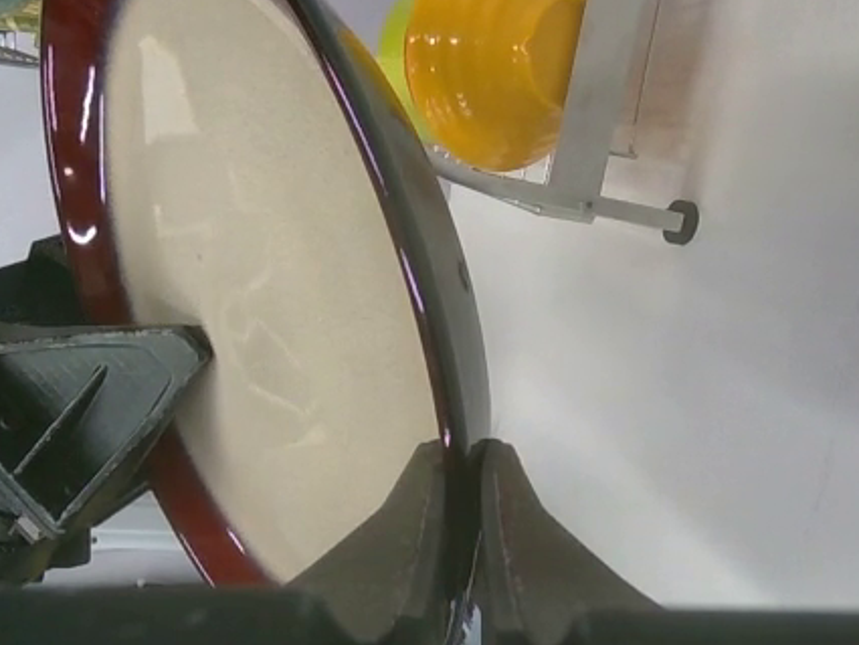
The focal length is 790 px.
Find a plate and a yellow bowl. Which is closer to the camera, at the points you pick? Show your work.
Plate: pixel (249, 193), depth ≈ 18.9 cm
Yellow bowl: pixel (492, 39), depth ≈ 37.2 cm
Depths: 18.9 < 37.2
Closer: plate
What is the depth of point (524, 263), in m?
0.633
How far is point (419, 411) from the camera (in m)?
0.156
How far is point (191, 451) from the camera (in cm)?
26.5
